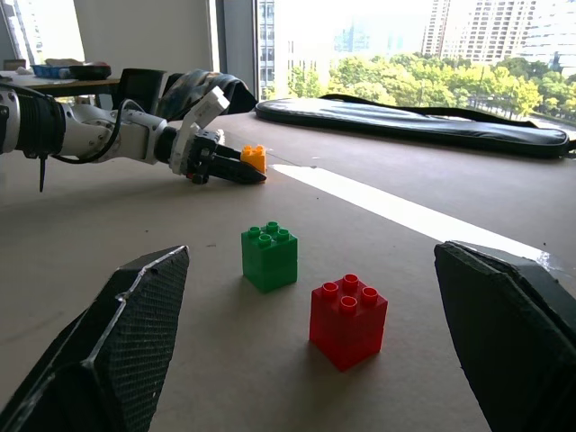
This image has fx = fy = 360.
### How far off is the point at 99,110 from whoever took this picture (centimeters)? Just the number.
41.3

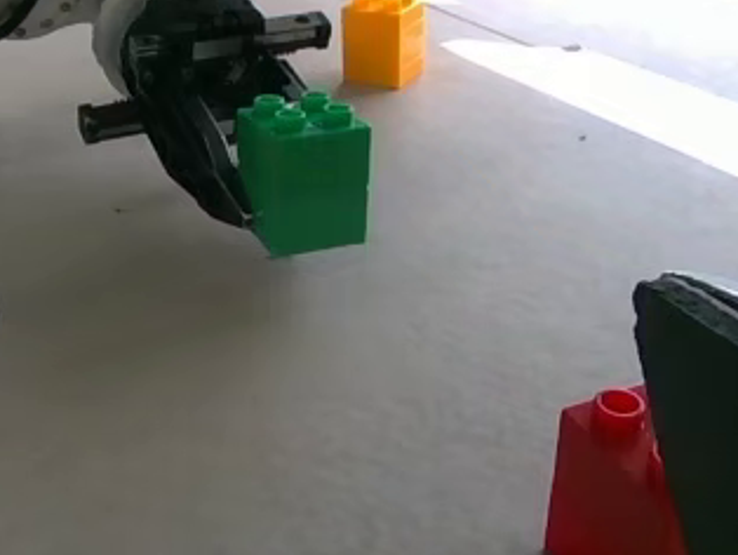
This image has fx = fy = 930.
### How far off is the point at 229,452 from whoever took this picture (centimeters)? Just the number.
23.0

